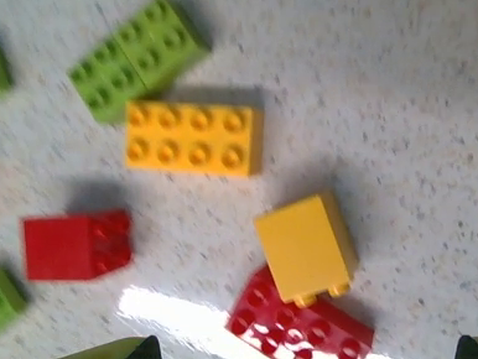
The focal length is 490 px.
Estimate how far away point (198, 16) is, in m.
0.240
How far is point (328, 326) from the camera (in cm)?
21.6
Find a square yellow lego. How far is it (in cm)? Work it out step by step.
Position in the image: (305, 238)
Edge pixels: (292, 204), (324, 290)
Span in the image = sqrt((324 - 292)^2 + (290 - 204)^2) = 92 px
Real span ≈ 3.8 cm
Depth = focal length * real span / span in the image = 490 * 3.8 / 92 = 20.2 cm
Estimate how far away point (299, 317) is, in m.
0.217
